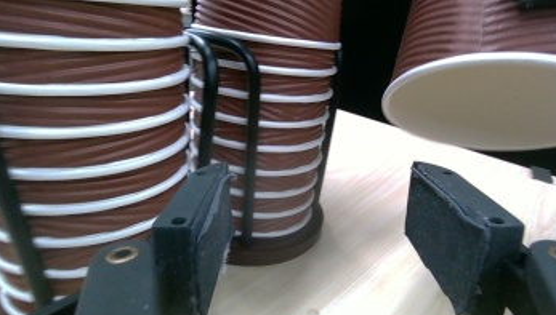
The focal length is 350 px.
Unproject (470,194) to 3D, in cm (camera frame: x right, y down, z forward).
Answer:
(4.8, 0.9, 8.5)

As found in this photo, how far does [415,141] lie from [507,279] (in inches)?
17.45

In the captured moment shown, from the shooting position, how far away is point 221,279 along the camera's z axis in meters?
0.20

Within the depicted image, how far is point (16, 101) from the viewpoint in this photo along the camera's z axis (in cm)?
10.8

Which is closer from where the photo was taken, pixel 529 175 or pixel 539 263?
pixel 539 263

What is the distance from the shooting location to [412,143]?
1.574ft

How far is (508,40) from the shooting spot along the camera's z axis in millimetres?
110

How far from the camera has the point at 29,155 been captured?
4.51 inches

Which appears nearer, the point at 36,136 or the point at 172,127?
the point at 36,136

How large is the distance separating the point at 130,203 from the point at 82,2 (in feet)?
0.23

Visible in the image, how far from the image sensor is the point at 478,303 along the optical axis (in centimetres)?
7.5

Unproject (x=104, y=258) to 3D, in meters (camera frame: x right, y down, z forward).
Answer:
(-0.036, 0.021, 0.072)

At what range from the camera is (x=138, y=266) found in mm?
69

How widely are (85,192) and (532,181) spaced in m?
0.45

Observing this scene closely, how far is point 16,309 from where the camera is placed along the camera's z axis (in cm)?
14.9

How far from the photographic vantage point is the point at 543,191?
0.37 metres

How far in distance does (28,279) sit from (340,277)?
158mm

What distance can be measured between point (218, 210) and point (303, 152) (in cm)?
11.9

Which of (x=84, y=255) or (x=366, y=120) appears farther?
(x=366, y=120)

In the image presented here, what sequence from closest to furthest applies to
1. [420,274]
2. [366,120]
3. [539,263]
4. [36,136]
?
[539,263] → [36,136] → [420,274] → [366,120]

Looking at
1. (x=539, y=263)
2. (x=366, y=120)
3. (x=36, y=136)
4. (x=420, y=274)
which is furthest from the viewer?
(x=366, y=120)

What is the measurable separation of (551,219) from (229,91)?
0.32m

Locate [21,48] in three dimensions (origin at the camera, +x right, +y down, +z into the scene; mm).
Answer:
(-74, -32, 103)
